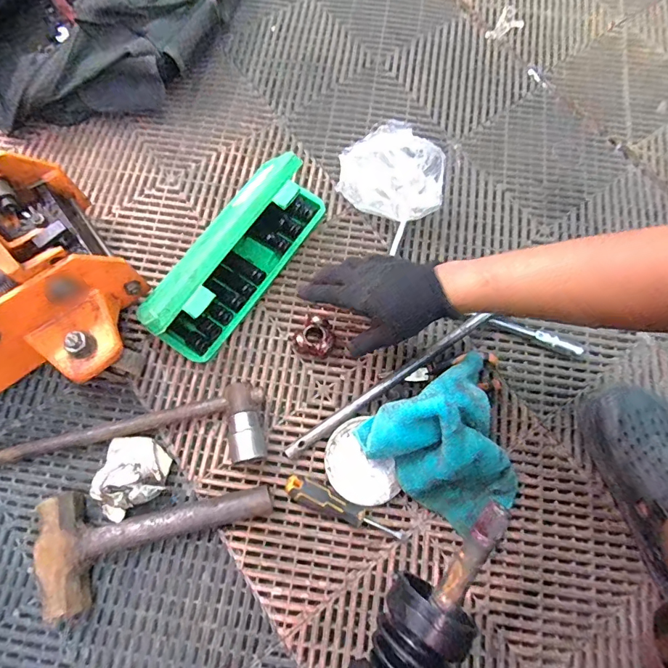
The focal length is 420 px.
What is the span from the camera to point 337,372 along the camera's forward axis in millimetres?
565

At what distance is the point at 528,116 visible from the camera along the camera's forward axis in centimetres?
68.6

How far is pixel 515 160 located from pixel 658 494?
0.495m

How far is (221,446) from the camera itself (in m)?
0.539

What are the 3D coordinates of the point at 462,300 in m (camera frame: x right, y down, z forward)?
(0.119, -0.030, 0.389)

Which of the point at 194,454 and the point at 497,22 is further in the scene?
the point at 497,22

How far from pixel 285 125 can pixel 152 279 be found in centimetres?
32.8

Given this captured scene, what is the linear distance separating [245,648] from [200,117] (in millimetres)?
737

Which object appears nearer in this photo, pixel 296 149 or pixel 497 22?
pixel 296 149

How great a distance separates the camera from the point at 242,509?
0.485 meters

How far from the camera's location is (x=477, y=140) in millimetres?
680

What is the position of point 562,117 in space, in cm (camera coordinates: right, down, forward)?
(37.2, -35.2, 68.7)

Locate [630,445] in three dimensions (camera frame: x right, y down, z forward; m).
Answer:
(0.338, 0.127, 0.481)

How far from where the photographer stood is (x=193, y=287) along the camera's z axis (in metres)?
0.488

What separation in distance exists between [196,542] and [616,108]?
900mm

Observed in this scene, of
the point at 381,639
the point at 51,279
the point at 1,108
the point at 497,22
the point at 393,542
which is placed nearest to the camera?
the point at 381,639

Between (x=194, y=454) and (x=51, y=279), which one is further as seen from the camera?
(x=194, y=454)

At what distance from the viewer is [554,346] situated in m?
0.563

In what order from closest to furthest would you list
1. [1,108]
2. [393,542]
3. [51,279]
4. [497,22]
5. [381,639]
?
[381,639]
[51,279]
[393,542]
[1,108]
[497,22]

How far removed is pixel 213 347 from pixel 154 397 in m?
0.103

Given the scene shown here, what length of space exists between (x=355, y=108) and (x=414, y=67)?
0.132 meters

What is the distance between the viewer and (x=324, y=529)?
51.0cm

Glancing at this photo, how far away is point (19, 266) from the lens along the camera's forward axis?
423 millimetres
